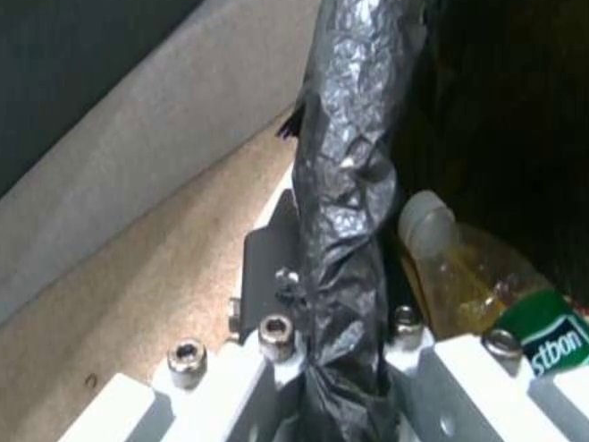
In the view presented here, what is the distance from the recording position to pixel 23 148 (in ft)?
1.259

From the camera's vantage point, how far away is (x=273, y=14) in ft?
1.740

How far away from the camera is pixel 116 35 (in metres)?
0.410

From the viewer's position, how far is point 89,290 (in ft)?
1.760

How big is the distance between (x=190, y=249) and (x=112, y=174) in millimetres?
120

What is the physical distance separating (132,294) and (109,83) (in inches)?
8.08

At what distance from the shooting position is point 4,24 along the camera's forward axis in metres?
0.326

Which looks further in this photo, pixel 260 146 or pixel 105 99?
pixel 260 146

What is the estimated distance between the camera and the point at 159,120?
507mm

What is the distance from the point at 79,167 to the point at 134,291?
13.5cm

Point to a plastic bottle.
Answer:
(468,270)

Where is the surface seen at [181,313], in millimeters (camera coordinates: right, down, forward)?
(-137, 85, 516)

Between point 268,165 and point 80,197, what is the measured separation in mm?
245

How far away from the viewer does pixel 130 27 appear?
1.371ft

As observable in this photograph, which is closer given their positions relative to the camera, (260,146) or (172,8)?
(172,8)

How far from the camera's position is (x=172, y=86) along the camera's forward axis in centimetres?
49.3

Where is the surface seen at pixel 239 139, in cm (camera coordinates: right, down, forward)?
(-7.9, -8.6, 60.5)
